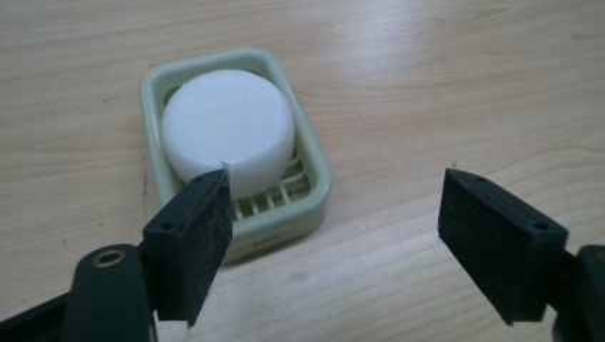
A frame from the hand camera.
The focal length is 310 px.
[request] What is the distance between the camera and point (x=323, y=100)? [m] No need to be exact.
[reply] 0.23 metres.
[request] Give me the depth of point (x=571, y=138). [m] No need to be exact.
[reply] 0.22 metres.
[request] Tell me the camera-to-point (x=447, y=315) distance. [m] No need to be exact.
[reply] 0.16 metres.
